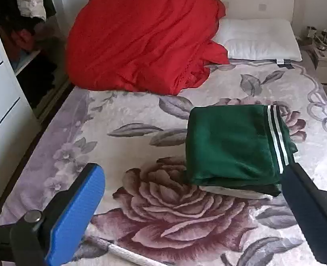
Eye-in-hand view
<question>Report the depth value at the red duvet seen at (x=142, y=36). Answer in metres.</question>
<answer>1.160 m</answer>
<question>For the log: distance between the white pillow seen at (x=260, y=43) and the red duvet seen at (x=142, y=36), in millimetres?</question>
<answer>679 mm</answer>
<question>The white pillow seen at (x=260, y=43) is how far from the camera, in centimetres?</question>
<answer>127.1 cm</answer>
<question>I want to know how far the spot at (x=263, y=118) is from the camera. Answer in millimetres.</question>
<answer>669 mm</answer>
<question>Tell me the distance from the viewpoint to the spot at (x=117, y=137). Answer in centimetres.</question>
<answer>97.4 cm</answer>
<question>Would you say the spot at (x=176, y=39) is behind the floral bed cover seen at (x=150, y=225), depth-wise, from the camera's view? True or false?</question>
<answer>True</answer>
